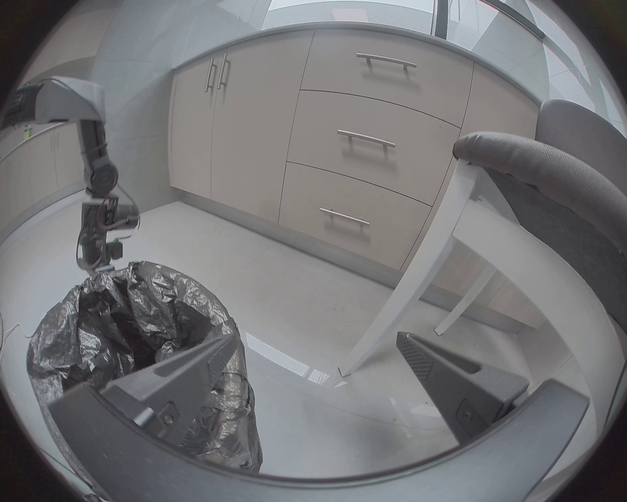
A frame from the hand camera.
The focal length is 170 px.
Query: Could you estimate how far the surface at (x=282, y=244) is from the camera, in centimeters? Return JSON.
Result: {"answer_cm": 71.7}
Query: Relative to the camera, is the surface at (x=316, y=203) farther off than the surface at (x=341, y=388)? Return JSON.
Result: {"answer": true}
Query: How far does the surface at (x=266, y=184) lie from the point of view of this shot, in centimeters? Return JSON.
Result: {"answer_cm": 56.0}
